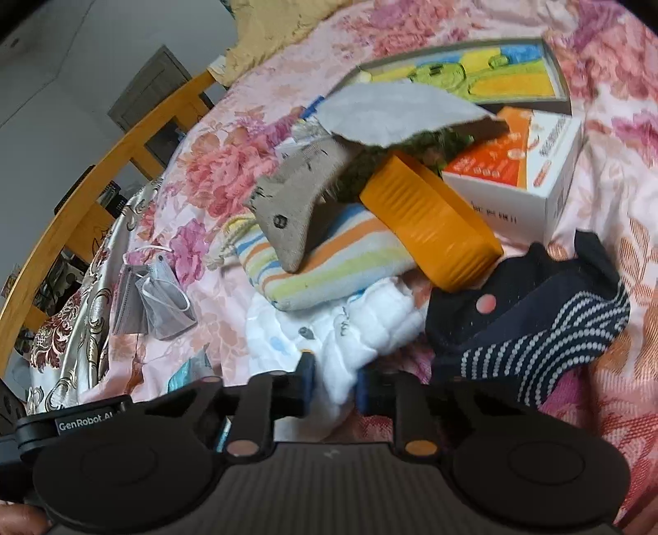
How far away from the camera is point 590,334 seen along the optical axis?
0.093 meters

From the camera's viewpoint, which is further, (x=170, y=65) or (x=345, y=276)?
(x=170, y=65)

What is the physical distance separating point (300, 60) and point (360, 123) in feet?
2.234

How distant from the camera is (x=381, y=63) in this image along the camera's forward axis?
44.4cm

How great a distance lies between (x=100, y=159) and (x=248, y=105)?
7.416 ft

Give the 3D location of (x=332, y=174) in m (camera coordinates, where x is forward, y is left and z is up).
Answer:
(0.177, 0.000, 0.068)

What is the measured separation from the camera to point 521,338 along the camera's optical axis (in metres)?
0.117

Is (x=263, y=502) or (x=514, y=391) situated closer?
(x=263, y=502)

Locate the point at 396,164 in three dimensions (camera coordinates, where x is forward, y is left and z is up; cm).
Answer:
(17.6, -3.9, 7.5)

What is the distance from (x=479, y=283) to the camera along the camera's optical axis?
0.550 ft

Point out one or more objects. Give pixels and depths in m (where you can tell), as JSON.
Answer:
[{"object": "flat picture box", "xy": [473, 78], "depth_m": 0.318}, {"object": "beige pouch", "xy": [296, 210], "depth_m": 0.180}, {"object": "wooden bed rail", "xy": [103, 165], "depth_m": 0.498}, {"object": "orange ribbed lid", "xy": [432, 231], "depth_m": 0.176}, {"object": "striped towel", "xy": [329, 255], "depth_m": 0.184}, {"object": "white quilted cloth", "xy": [329, 329]}]

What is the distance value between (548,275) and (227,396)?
0.158 meters

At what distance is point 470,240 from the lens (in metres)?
0.159

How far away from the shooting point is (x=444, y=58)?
1.242ft

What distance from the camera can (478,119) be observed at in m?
0.171

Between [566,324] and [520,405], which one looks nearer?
[520,405]

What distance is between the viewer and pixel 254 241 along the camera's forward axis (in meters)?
0.249

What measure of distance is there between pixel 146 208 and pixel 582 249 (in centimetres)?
59.9
